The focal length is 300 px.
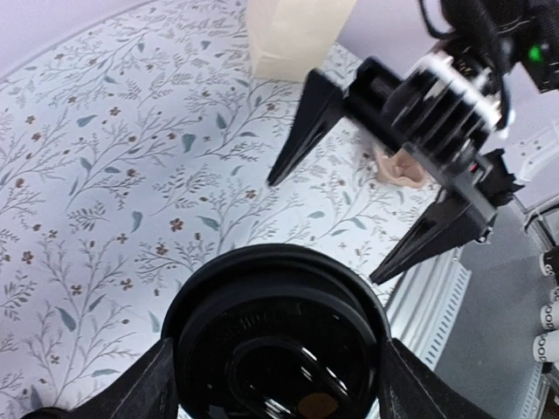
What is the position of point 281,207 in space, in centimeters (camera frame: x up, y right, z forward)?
(-0.3, 0.6, 39.5)

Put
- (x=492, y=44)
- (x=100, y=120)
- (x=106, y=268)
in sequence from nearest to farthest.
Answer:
(x=492, y=44) < (x=106, y=268) < (x=100, y=120)

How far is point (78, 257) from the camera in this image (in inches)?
11.41

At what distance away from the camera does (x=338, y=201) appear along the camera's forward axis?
427 millimetres

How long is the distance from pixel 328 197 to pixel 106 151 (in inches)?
12.54

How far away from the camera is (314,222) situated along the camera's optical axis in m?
0.40

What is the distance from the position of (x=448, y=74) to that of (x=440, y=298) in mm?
438

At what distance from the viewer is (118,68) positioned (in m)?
0.41

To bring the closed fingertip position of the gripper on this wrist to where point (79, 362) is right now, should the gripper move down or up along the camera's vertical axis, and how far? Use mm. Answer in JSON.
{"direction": "down", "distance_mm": 120}

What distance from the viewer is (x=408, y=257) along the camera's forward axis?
167mm

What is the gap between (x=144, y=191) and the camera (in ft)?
1.14

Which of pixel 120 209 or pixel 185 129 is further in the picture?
pixel 185 129

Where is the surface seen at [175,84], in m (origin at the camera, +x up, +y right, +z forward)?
(0.191, -0.160, 0.426)

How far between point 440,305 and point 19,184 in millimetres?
642

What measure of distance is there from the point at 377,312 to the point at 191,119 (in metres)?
0.38

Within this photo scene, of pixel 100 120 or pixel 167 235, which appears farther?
pixel 100 120

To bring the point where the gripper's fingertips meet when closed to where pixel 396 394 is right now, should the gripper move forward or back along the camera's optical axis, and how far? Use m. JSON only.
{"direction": "back", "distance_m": 0.018}

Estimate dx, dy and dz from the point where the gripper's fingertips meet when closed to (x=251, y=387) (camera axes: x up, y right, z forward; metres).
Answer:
(-0.013, -0.009, -0.002)

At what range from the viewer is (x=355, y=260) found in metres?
0.40

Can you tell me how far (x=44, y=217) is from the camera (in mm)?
290

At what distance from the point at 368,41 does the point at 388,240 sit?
0.48 meters

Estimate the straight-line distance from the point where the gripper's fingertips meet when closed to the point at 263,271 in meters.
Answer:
0.03

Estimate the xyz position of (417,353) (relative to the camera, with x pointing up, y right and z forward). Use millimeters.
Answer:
(-217, 205, 365)

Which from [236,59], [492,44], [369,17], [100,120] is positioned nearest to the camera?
[492,44]

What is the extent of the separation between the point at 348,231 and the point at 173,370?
352 millimetres

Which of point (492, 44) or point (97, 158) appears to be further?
point (97, 158)

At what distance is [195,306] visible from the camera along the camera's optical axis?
0.322 feet
